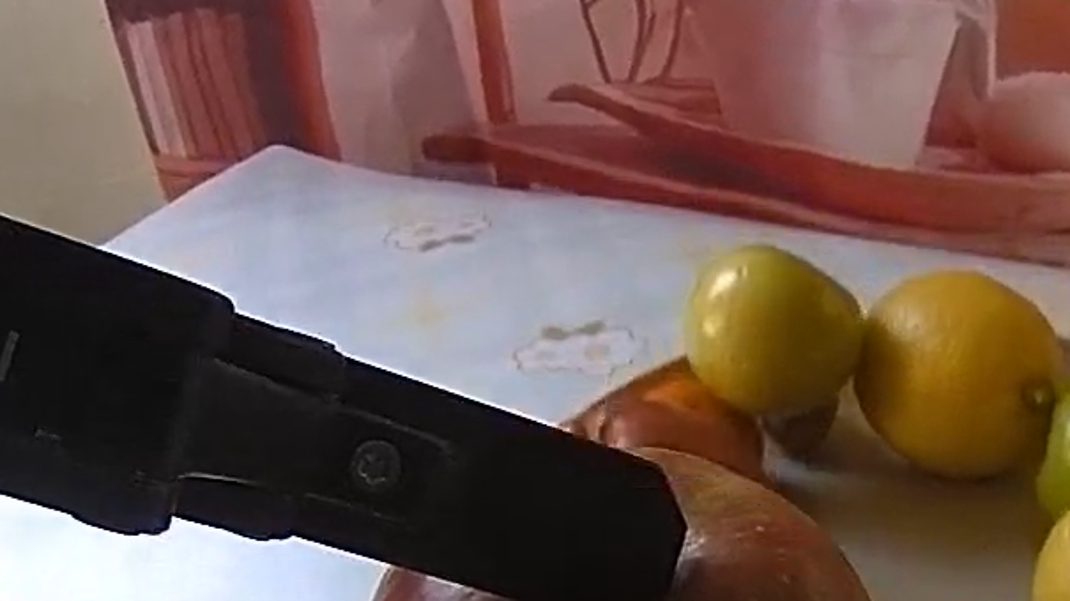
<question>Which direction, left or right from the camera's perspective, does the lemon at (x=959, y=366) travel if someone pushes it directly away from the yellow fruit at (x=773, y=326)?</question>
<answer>right</answer>
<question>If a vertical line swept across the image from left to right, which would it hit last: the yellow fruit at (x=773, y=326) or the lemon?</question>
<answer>the lemon</answer>
